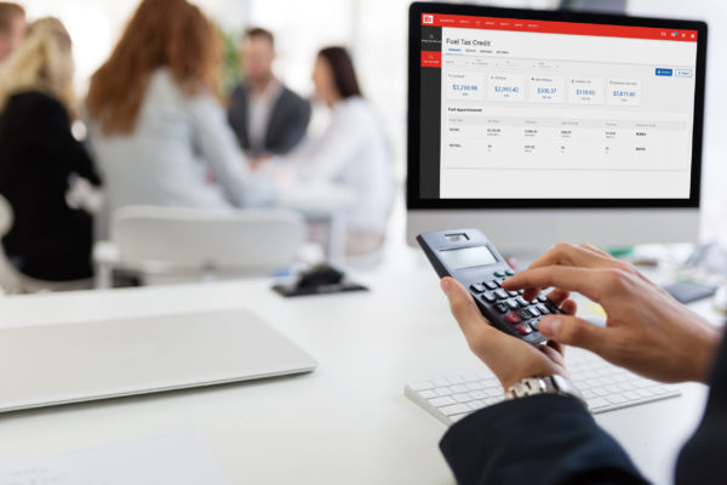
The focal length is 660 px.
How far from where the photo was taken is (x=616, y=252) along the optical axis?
1.45m

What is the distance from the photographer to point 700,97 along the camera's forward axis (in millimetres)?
990

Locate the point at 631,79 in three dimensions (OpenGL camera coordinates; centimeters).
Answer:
(38, 23, -94)

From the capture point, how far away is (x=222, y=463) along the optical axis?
0.55 meters

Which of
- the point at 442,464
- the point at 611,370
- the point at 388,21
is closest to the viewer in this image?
the point at 442,464

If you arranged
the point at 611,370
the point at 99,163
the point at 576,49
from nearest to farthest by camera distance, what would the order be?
the point at 611,370
the point at 576,49
the point at 99,163

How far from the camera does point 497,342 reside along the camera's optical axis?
59 cm

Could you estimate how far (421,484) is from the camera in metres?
0.53

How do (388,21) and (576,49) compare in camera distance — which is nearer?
(576,49)

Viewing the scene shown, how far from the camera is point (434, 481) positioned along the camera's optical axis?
54cm

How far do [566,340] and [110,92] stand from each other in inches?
72.1

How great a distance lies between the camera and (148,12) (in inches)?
79.7

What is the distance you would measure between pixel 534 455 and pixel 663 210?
26.1 inches

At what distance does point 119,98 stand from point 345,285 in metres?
1.23

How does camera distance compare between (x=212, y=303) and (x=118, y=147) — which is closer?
(x=212, y=303)

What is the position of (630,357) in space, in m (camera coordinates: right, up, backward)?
(0.21, -0.09, -0.53)

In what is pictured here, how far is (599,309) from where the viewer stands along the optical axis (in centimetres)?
108

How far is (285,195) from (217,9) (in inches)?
141

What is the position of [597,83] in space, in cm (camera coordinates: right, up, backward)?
(33, 22, -92)

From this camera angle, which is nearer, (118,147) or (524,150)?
(524,150)

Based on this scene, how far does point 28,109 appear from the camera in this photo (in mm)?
2023

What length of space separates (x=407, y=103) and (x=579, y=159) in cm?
27

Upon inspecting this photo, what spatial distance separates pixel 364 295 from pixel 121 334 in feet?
1.41
